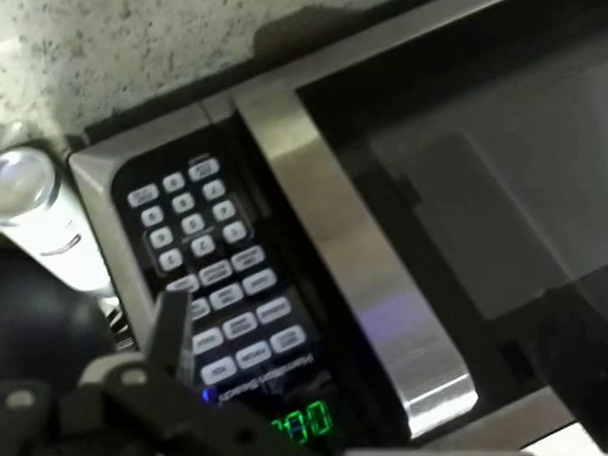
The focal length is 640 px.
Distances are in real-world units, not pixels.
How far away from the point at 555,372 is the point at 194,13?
28.7cm

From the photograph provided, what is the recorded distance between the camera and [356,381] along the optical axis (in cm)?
30.9

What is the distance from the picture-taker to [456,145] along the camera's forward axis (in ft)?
1.22

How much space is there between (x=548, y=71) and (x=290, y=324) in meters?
0.22

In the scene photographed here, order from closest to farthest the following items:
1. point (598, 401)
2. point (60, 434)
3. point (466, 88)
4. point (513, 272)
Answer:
point (60, 434) → point (598, 401) → point (513, 272) → point (466, 88)

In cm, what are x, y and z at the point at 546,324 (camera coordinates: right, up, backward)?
(5.9, -2.4, -16.2)

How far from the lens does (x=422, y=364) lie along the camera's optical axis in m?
0.29

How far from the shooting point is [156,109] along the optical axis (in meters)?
0.41

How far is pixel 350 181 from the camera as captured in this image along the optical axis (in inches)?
14.03

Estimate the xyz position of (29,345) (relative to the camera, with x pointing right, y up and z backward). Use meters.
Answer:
(-0.186, -0.079, -0.414)

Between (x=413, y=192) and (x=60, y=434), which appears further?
(x=413, y=192)

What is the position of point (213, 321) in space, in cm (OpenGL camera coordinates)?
(-4.7, -4.8, -32.4)

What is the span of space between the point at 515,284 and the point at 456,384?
0.07 meters

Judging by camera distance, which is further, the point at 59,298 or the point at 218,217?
the point at 59,298

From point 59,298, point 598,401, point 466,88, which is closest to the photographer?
point 598,401

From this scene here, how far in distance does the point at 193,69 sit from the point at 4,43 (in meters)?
0.12

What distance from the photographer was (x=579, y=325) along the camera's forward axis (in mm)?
146

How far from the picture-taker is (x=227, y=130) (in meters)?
0.38

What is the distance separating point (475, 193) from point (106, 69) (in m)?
0.22

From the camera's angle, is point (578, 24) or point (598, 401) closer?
point (598, 401)

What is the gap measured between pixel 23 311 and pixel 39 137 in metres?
0.13

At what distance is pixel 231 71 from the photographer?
0.42 m

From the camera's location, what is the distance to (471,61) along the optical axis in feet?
1.31
